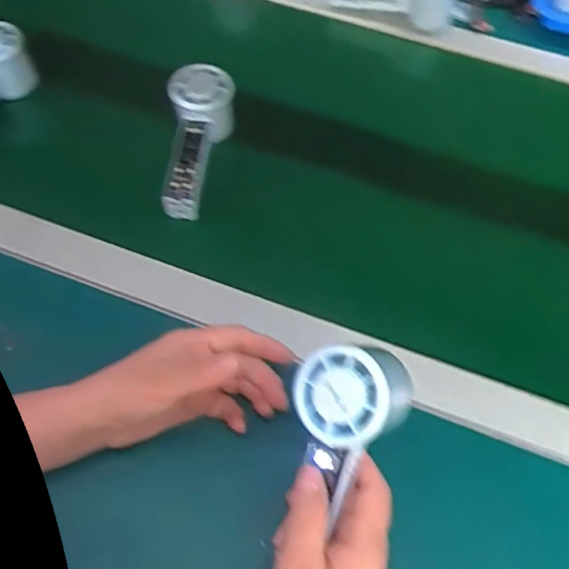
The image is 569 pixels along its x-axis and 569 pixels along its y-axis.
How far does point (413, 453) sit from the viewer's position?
460mm

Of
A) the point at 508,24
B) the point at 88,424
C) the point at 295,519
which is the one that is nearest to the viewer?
the point at 295,519

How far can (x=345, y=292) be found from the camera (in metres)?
0.71

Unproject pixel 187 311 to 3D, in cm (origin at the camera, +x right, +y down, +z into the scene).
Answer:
(-8.2, 2.2, 50.9)

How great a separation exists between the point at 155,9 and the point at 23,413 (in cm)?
60.2

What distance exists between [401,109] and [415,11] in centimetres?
14.5

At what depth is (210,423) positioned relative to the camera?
1.483 ft

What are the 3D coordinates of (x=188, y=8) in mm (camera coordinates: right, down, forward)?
(-127, -367, 773)

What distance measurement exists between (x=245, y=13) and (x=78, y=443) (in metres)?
0.58

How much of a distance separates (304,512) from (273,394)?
0.11 metres

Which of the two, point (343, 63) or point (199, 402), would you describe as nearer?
point (199, 402)

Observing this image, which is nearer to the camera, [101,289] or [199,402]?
[199,402]

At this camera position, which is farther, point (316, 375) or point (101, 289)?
point (101, 289)

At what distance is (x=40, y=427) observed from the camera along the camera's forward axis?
39.8cm

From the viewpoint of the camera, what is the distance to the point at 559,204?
0.60m

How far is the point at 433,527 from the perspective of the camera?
1.474 ft

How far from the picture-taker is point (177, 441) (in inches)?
17.60

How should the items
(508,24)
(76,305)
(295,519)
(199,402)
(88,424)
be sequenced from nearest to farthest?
(295,519), (88,424), (199,402), (76,305), (508,24)

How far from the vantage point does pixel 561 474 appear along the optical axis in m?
0.44

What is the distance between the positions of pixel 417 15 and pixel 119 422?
1.908 ft

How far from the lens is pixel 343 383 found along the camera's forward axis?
34.7 cm

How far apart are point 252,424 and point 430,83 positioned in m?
0.53

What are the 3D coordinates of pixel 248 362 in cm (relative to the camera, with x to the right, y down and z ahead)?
(-2.5, 5.6, 43.6)
